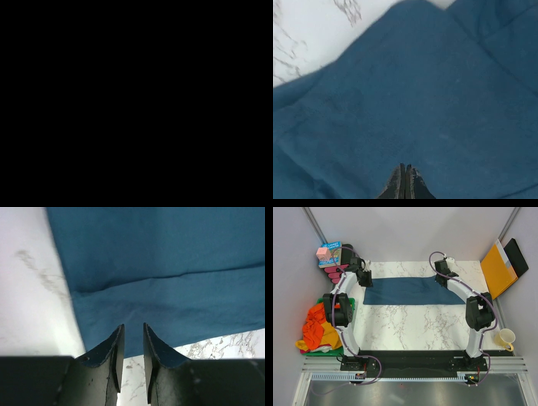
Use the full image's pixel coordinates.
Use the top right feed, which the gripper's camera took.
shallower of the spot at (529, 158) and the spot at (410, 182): the spot at (410, 182)
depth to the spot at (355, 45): 26.0 centimetres
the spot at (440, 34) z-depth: 24.5 centimetres
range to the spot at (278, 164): 25.0 centimetres
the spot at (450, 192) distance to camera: 23.4 centimetres
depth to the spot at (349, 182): 24.3 centimetres
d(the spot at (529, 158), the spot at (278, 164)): 20.6 centimetres
